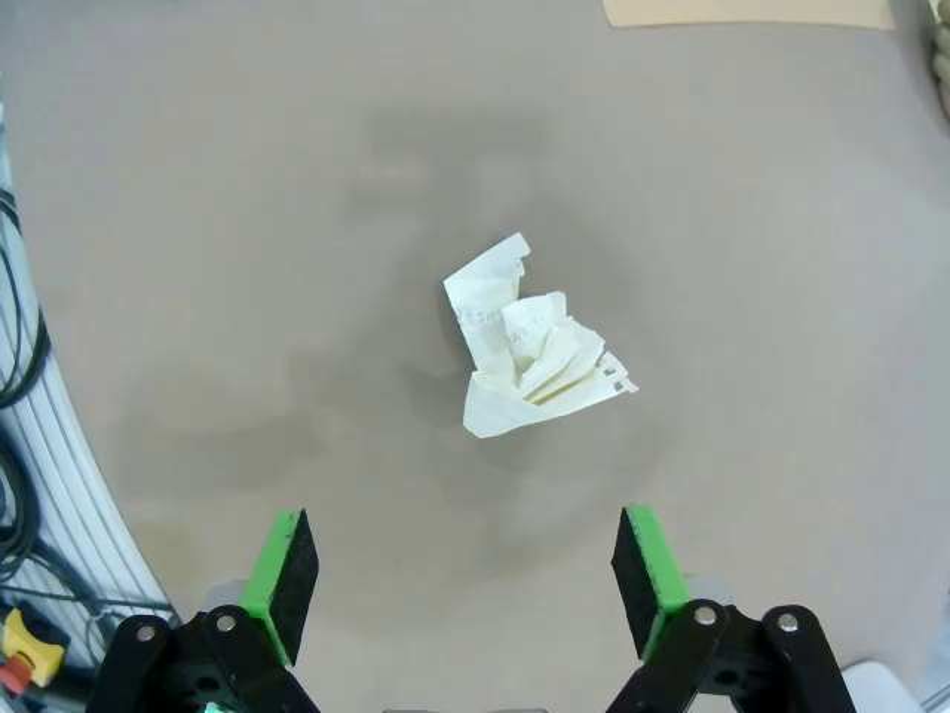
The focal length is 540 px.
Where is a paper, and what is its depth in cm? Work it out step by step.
Pixel: (545, 367)
Edges: (496, 247), (553, 416)
Size in pixels = √((553 - 496)² + (416 - 247)²) = 178 px
True size ≈ 7.8 cm
Depth = focal length × true size / size in pixels = 540 × 7.8 / 178 = 23.7 cm
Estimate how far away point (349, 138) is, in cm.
22.3
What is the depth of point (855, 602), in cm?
31.4
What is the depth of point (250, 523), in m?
0.267
